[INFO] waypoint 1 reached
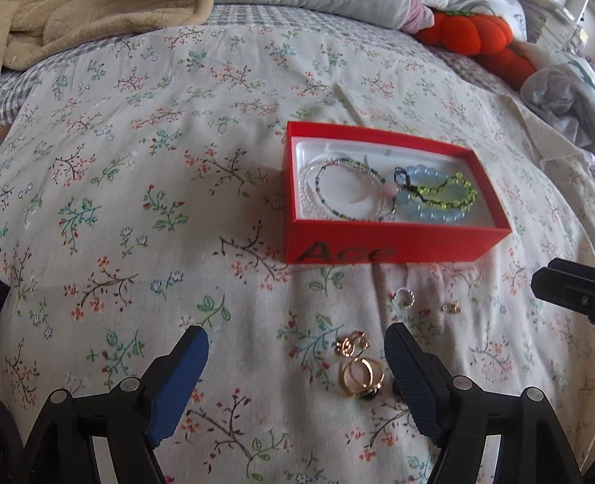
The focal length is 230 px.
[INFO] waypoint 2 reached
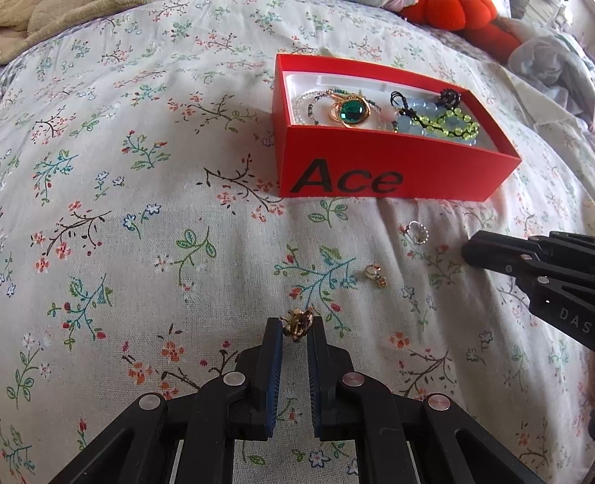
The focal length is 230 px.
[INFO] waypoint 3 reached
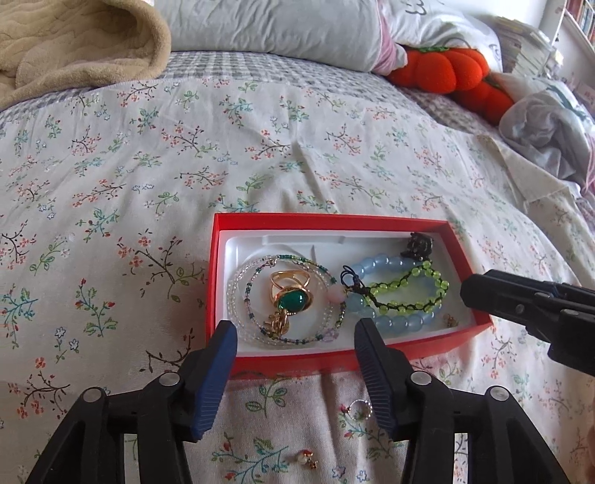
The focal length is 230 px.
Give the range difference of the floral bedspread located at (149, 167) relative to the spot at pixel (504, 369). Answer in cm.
8.6
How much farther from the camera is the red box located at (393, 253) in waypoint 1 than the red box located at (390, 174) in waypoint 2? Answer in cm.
3.2
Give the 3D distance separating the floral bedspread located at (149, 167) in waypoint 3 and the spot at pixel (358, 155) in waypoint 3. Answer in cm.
28.0
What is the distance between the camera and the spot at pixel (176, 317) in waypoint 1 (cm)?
16.1
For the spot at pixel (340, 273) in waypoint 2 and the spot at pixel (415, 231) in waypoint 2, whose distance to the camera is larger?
spot at pixel (415, 231) in waypoint 2
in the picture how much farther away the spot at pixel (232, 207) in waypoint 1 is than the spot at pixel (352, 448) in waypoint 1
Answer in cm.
7.0
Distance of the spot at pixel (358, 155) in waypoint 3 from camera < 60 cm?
Yes
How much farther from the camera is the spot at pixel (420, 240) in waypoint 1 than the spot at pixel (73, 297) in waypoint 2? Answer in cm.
6.8
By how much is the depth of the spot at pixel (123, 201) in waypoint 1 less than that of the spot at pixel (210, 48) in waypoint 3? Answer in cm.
30.5
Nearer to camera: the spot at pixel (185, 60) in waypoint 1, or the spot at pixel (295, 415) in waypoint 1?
spot at pixel (295, 415) in waypoint 1
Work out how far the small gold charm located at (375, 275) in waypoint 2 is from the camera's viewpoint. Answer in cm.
15.4
